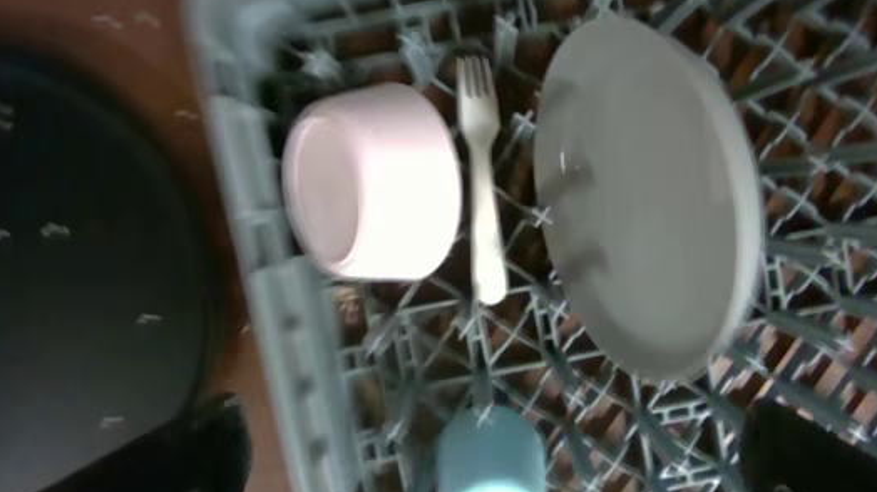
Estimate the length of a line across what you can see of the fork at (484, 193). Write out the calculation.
Physical size ≈ 16.6 cm
Edge pixels: (473, 57), (494, 303)
Size in pixels = sqrt((494 - 473)^2 + (303 - 57)^2) = 247 px
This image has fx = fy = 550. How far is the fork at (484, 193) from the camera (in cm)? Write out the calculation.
Distance = focal length * physical size / size in pixels = 550 * 16.6 / 247 = 37.0 cm
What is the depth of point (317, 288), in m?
0.365
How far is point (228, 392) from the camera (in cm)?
40.3
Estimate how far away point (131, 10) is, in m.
0.385
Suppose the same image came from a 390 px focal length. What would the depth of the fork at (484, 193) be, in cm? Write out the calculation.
Distance = focal length * physical size / size in pixels = 390 * 16.6 / 247 = 26.2 cm
